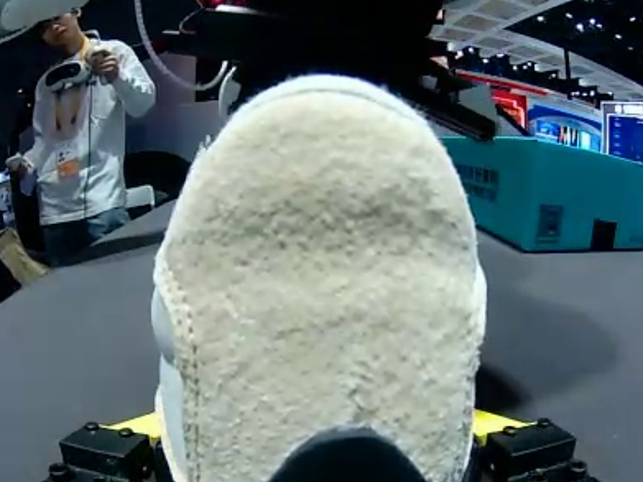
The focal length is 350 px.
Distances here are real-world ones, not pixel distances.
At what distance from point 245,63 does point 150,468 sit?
0.451ft

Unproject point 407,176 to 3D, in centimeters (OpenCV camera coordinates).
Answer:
(1.5, -1.2, 6.1)

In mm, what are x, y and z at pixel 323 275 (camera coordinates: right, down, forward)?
(0, 6, 58)

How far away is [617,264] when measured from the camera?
0.333 m

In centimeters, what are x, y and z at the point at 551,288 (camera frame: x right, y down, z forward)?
(21.6, 3.8, 27.3)

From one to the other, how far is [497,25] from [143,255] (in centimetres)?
660.9

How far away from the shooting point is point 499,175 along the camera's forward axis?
433 millimetres

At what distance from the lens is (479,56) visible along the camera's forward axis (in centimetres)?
505.3

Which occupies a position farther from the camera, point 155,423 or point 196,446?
point 155,423

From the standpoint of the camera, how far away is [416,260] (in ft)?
0.200

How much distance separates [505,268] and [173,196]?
97.87 inches

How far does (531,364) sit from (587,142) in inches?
288.98

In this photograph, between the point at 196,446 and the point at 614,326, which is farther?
the point at 614,326

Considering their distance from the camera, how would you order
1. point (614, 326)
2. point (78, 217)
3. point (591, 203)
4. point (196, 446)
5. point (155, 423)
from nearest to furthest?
point (196, 446) → point (155, 423) → point (614, 326) → point (591, 203) → point (78, 217)

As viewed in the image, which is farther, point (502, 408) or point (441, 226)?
point (502, 408)

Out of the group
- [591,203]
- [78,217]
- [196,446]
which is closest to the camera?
[196,446]

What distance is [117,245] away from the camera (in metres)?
0.458

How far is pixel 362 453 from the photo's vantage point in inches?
1.93

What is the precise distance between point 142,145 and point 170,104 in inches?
14.76

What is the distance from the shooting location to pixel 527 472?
0.055 metres

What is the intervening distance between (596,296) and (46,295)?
21.71 inches

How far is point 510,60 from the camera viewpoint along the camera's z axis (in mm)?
4937

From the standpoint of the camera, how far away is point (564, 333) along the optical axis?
19.8cm
